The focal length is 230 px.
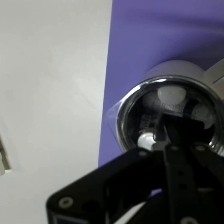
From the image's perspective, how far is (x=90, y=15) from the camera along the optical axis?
0.842ft

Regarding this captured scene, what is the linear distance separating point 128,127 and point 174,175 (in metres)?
0.089

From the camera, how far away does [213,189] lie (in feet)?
0.309

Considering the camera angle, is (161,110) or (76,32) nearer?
(161,110)

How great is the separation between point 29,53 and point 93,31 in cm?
8.9

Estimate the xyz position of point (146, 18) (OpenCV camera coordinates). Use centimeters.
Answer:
(3.6, -9.8, 23.8)

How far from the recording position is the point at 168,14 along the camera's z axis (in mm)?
230

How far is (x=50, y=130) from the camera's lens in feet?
1.068

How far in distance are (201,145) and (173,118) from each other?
4.7 cm

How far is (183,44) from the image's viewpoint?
0.235m

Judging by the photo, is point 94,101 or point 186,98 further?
point 94,101

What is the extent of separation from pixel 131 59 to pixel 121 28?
3.5cm

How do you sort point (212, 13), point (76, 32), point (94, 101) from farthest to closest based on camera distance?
1. point (94, 101)
2. point (76, 32)
3. point (212, 13)

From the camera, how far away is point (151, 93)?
171mm

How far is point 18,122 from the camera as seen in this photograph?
1.103 feet

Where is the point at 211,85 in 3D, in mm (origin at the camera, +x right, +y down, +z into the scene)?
(72, -19, 159)

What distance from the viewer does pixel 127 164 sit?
0.110m

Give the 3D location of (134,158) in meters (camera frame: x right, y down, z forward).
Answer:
(0.011, 0.024, 0.114)

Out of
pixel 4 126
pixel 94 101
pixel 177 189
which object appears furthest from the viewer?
pixel 4 126

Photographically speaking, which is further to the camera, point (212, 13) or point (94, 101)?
point (94, 101)

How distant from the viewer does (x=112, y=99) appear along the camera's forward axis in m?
0.281

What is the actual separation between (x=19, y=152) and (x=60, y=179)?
0.073 meters

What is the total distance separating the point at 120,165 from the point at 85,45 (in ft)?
0.636
